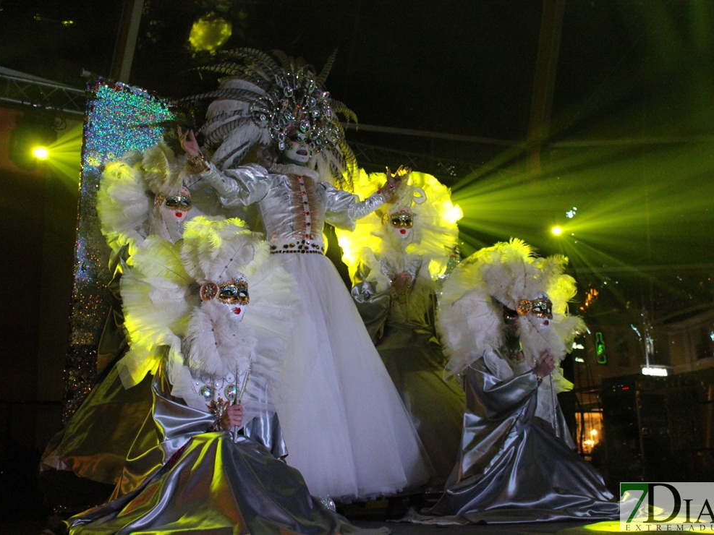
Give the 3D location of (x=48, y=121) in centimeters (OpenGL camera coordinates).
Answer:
(-266, 126, -622)

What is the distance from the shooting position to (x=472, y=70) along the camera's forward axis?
6.64 metres

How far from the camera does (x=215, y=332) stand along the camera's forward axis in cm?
355

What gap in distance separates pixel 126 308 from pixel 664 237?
5.27 meters

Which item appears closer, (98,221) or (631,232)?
(98,221)

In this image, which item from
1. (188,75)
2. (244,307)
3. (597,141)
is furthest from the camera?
(597,141)

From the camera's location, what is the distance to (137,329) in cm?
352

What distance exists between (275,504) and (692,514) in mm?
2348

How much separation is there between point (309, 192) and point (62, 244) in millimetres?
3161

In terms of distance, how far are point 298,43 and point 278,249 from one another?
94.7 inches

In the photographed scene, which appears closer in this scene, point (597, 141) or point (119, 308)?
point (119, 308)

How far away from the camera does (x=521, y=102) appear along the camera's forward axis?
22.0ft

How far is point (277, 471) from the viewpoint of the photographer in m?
3.32

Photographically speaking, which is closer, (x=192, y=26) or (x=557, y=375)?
(x=557, y=375)

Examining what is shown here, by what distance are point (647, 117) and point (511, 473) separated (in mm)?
4113

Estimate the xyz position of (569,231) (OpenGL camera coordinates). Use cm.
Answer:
(208, 35, -718)

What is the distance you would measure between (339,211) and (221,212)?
79cm

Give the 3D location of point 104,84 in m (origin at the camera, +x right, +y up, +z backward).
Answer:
(-1.65, 1.19, -4.70)

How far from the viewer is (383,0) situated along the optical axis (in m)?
6.16

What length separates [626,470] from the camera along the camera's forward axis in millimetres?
5920

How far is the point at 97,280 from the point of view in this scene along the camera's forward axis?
457 cm

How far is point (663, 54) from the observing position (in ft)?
21.2

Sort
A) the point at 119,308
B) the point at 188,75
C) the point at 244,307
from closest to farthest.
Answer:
the point at 244,307 < the point at 119,308 < the point at 188,75
